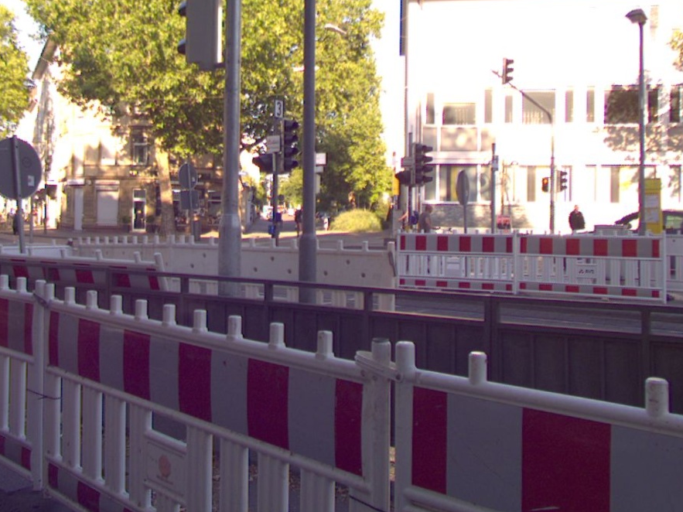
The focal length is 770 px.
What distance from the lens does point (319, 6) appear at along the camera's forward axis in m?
4.88

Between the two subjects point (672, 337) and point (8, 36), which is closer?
point (672, 337)

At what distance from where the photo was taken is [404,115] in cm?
4455

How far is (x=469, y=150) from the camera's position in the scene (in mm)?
38836

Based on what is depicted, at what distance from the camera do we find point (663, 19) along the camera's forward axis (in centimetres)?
3790

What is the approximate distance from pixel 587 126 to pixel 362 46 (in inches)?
680

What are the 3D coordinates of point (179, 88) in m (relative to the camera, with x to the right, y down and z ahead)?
(-8.72, -8.78, 40.45)

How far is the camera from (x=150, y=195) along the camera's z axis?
5217 cm

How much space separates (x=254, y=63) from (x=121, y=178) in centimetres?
1975

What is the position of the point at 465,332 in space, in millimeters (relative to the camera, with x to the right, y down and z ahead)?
(1515, 922, 10103)

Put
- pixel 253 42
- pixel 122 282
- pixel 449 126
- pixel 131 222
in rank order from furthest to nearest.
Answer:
pixel 131 222 > pixel 449 126 > pixel 253 42 > pixel 122 282

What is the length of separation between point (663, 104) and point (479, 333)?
32.0m

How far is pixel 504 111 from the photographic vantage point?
38.6 meters

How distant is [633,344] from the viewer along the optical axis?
31.0 feet

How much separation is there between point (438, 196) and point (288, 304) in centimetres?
3319

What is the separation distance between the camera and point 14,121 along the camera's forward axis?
60814 mm

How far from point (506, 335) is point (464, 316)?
205cm

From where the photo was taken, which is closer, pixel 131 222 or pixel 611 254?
pixel 611 254

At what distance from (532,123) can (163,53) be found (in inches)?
775

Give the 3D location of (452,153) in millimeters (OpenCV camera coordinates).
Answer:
(5392, -4971, 38810)

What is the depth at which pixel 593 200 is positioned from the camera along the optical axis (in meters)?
39.0

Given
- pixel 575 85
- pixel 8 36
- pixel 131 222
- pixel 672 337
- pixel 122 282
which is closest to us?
pixel 122 282

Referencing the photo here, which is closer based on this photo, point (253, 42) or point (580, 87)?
point (253, 42)
